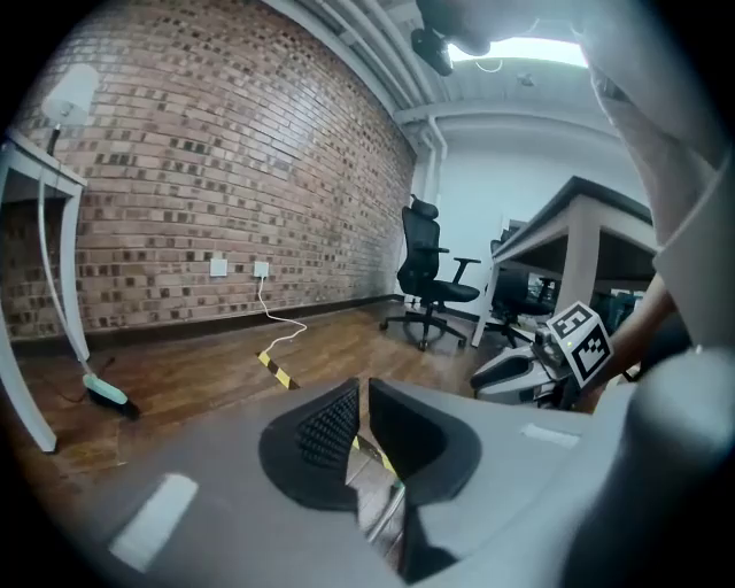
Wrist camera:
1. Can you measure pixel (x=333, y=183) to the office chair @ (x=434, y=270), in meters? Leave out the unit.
1.15
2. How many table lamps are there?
One
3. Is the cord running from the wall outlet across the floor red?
No, it's white.
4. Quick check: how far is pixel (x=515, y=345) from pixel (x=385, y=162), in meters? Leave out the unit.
2.29
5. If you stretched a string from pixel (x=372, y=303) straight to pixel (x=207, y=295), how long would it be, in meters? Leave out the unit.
1.73
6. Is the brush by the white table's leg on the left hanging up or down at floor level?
It is down at floor level, with its bristles at the bottom.
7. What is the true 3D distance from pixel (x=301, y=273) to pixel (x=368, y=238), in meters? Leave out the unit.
0.88
